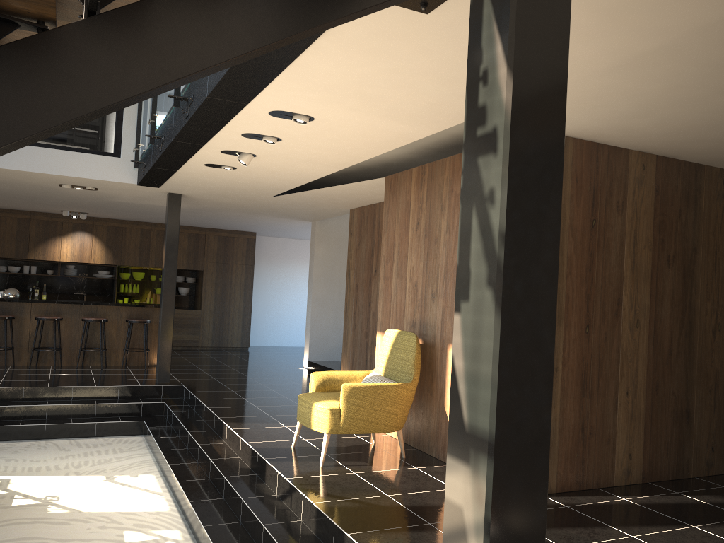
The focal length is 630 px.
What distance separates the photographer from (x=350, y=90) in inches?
155

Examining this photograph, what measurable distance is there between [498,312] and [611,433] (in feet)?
13.4

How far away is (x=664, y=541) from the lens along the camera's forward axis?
384 centimetres

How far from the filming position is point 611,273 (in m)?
4.94

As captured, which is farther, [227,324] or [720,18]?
[227,324]

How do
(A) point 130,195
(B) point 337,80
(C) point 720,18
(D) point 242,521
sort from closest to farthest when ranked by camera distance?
(C) point 720,18
(B) point 337,80
(D) point 242,521
(A) point 130,195

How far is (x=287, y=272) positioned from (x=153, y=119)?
9555mm

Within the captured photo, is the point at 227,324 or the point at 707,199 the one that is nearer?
the point at 707,199

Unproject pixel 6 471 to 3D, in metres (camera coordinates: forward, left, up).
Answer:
(6.26, 3.55, -1.91)

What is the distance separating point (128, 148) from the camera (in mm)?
8202

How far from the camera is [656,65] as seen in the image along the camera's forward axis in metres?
3.28

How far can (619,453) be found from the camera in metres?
4.99

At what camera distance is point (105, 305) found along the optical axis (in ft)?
34.0

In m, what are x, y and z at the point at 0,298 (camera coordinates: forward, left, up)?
(9.67, 5.58, -0.29)

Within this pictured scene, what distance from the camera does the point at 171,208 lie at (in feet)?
29.0

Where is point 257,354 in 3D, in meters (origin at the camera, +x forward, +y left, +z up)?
(13.38, 2.24, -1.59)

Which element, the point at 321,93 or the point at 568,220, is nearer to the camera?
the point at 321,93

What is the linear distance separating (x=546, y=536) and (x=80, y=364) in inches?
337

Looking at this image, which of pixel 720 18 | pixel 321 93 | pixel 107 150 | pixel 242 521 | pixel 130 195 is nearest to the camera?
pixel 720 18

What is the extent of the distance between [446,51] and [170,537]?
4.04 metres

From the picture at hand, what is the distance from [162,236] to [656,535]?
1164 centimetres

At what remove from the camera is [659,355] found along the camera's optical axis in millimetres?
5179

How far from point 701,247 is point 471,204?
4705 mm
